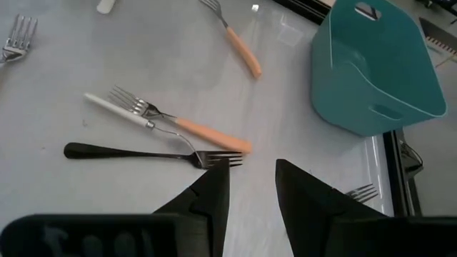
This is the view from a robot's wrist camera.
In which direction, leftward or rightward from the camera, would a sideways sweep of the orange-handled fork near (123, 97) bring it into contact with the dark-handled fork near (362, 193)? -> rightward
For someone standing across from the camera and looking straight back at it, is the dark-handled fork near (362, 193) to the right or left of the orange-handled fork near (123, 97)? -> left
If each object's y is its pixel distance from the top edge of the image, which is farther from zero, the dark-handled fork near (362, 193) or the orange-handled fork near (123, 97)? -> the dark-handled fork
